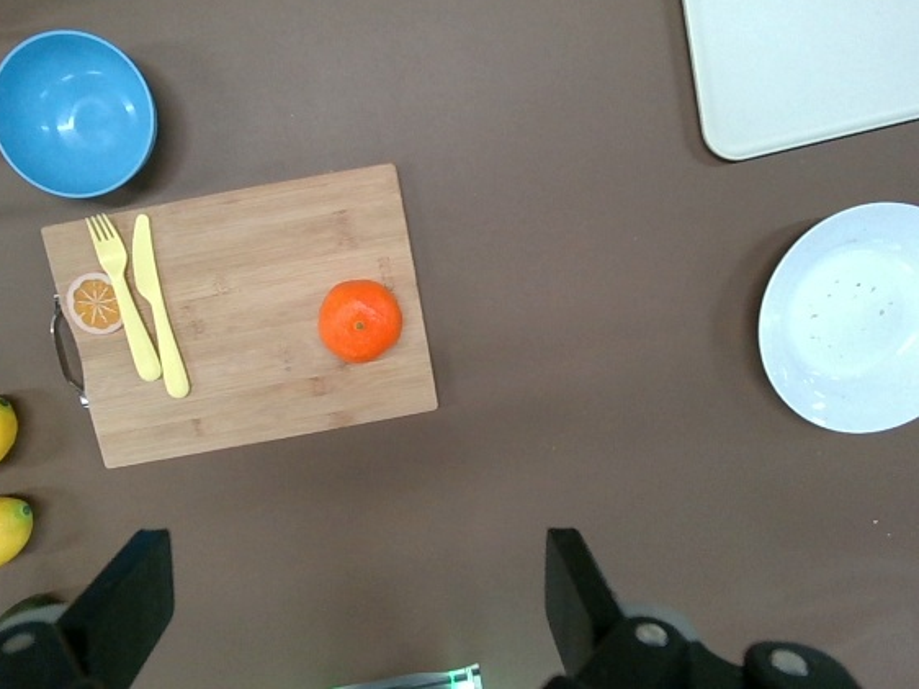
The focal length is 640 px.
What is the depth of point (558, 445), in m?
0.636
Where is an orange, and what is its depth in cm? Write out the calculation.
Location: (360, 316)
Opposite edges: (319, 321), (401, 321)
Size in pixels = 401 − 319 = 82 px
Real size ≈ 7.1 cm
Depth = focal length × real size / size in pixels = 640 × 7.1 / 82 = 55.4 cm
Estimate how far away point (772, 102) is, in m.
0.589
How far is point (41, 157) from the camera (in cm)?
54.7
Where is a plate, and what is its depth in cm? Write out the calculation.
Location: (841, 300)
Opposite edges: (838, 213), (838, 431)
Size in pixels = 431 − 213 = 218 px
Real size ≈ 21.7 cm
Depth = focal length × real size / size in pixels = 640 × 21.7 / 218 = 63.7 cm
